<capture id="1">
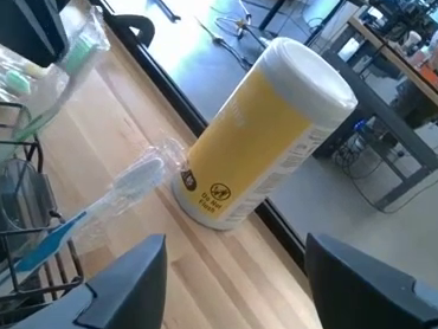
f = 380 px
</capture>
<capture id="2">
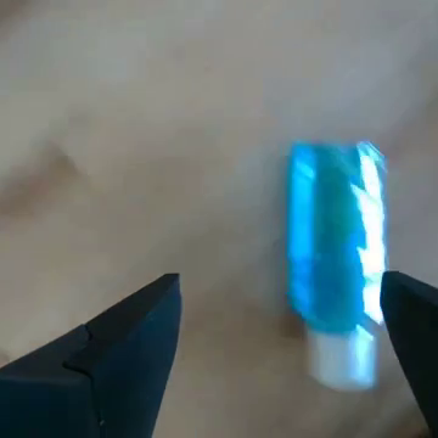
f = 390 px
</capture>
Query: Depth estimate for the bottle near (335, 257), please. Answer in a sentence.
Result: The depth of the bottle near (335, 257) is 129 millimeters.
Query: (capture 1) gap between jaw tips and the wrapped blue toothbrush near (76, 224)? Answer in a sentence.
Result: The gap from the gripper tips to the wrapped blue toothbrush near (76, 224) is around 147 millimeters.
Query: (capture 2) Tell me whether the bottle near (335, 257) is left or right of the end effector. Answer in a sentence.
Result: To reach the bottle near (335, 257), the hand has to go right.
